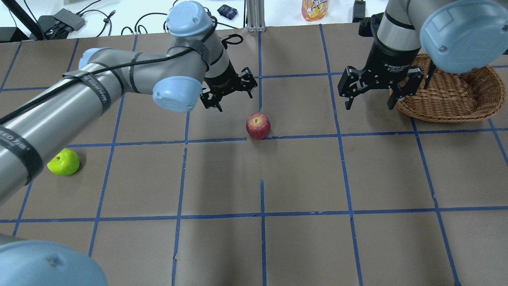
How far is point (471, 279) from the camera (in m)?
0.696
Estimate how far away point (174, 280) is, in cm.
72.7
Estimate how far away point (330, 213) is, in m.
0.774
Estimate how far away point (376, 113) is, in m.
0.902
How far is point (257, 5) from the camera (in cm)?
95.9
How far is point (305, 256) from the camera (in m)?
0.736
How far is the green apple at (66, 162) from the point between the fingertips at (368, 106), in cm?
84.3
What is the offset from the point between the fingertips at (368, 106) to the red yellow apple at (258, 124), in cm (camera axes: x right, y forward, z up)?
-23.9, 22.3, -2.5
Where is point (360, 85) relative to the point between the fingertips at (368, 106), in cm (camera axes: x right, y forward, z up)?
-3.9, -5.4, 3.4
